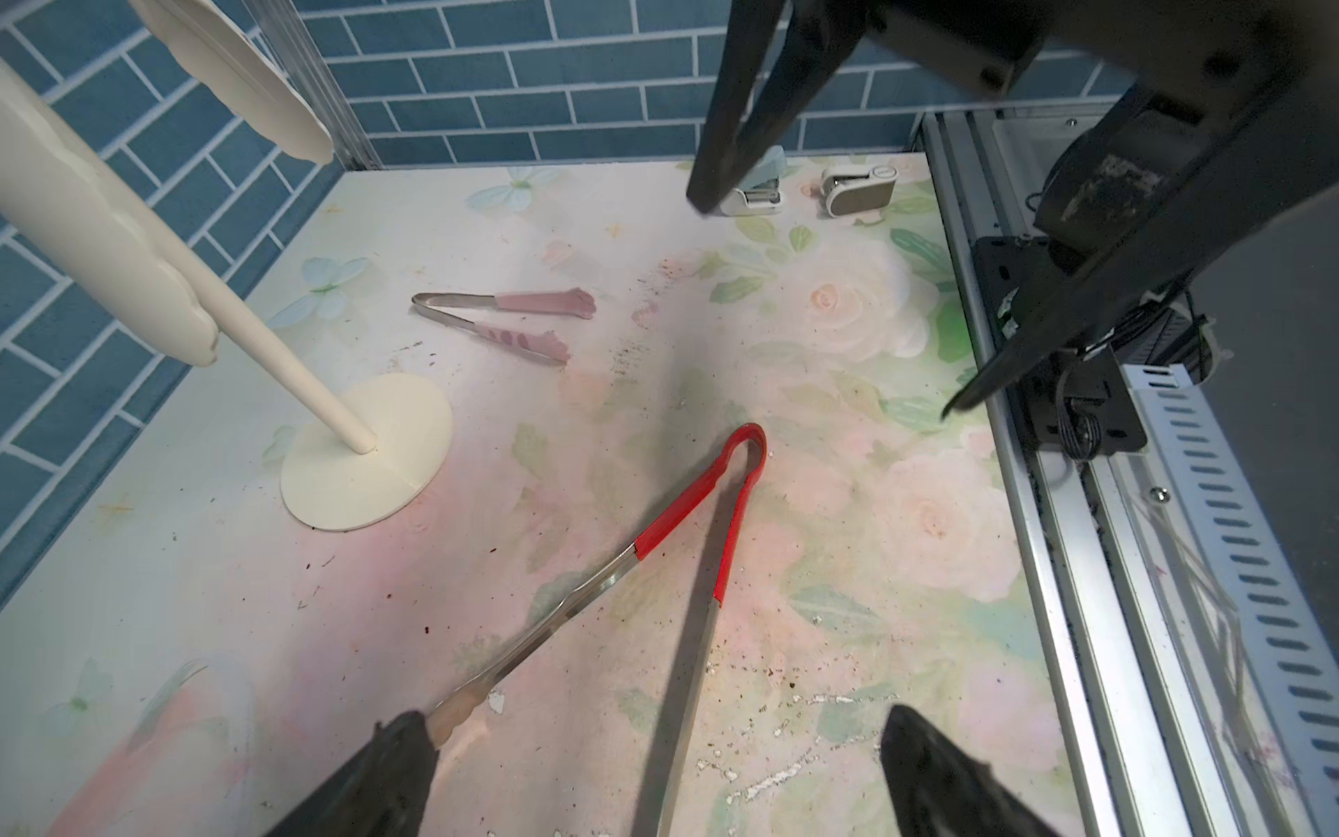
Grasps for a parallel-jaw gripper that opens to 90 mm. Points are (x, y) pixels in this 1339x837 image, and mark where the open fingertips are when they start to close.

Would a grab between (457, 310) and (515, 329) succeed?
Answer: No

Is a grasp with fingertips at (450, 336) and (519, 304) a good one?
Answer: No

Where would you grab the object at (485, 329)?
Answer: [[453, 342], [491, 289]]

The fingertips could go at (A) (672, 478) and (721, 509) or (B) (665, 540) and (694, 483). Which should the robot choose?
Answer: A

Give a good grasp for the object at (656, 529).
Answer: [[685, 474], [716, 507]]

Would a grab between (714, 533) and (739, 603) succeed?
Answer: No

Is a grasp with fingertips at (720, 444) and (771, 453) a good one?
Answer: No

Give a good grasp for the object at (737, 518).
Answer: [[691, 549], [765, 578]]

